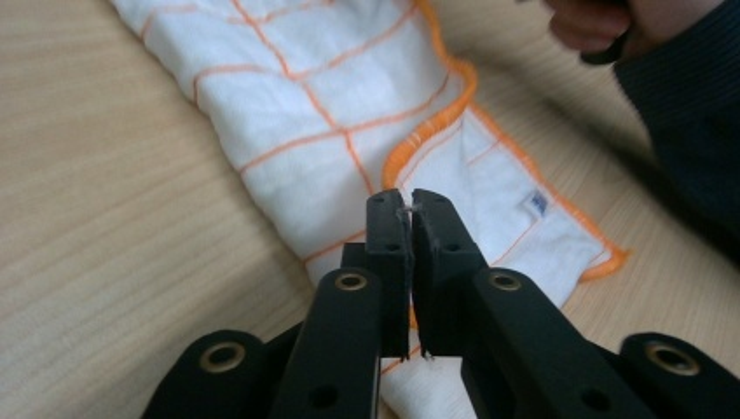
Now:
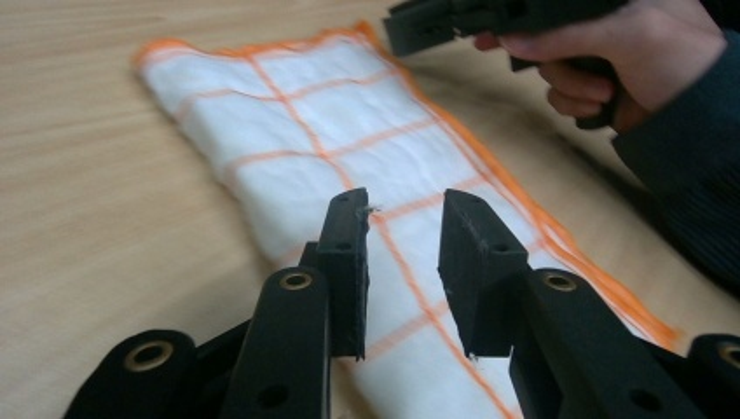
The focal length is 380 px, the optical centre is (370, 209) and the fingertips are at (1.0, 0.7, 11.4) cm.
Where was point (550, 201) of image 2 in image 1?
[517, 130]
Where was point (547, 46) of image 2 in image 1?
out of view
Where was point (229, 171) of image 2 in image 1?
[195, 83]
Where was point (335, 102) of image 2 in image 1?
[305, 26]
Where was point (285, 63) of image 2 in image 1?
out of view
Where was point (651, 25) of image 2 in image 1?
out of view
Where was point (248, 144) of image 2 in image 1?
[214, 57]
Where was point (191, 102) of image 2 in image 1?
[154, 16]
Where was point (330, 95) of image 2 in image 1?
[299, 19]
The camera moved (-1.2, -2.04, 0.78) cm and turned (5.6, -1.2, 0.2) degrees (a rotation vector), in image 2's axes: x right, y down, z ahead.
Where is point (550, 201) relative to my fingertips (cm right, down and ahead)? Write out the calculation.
In image 1: (517, 130)
Lens distortion: small
With the camera's turn undone = (517, 130) rotated by (-5.6, 1.2, -0.2) degrees = (524, 167)
Disparity in y = 167 - 201 = -34 px
Pixels from centre = 167 - 209 = -42 px
Depth = (focal length · move down - pixels from centre · move ahead) / disparity = (380 · (-2.04) - (-42) · 0.78) / (-34) = (-775.2 - (-32.76)) / (-34) = -742.44 / (-34) = 21.8 cm
Right of the camera = (x - centre x) · depth / focal length = (550 - 370) · 21.8 / 380 = 10.3 cm
Down from the camera = (y - centre y) · depth / focal length = (201 - 209) · 21.8 / 380 = -0.5 cm
From the fingertips = (right, down, depth) - fingertips = (10.3, -0.5, 21.8) - (1.0, 0.7, 11.4) = (9.3, -1.2, 10.4) cm
Between the fingers? no
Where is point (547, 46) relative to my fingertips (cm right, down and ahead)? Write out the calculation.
In image 1: out of view, so can't triangulate
Depth by eye ≈ 19.7 cm
Right of the camera ≈ 9.3 cm
Down from the camera ≈ -8.6 cm
From the fingertips = (right, down, depth) - fingertips = (9.3, -8.6, 19.7) - (1.0, 0.7, 11.4) = (8.3, -9.3, 8.3) cm
Between the fingers? no
